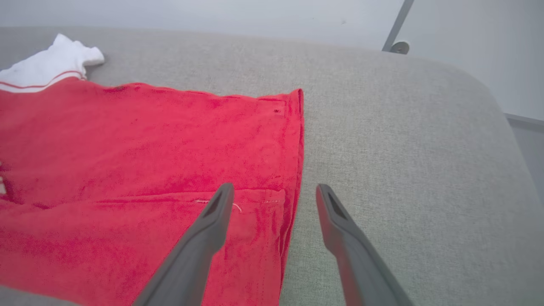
### Is the gap between the camera and the spot at pixel column 417, row 207 smaller than 400 mm? Return a boolean.
true

### Is the gap between the camera and the spot at pixel column 109, row 130 smaller than 300 mm? Return a boolean.
true

### Is the gap between the camera and the spot at pixel column 262, row 218 smaller than 100 mm? Return a boolean.
false

### Is the gap between the camera and the spot at pixel column 84, row 117 smaller than 470 mm? Return a boolean.
true

### Is the gap between the camera and the spot at pixel column 123, row 239 smaller than 110 mm? Return a boolean.
false

### Depth-wise, the spot at pixel column 79, row 10 or the spot at pixel column 475, row 262: which comes first?
spot at pixel column 475, row 262

### How far apart are the spot at pixel column 84, row 117 and the spot at pixel column 417, row 207 in real space, point to point? Give it in mm. Number only.
361

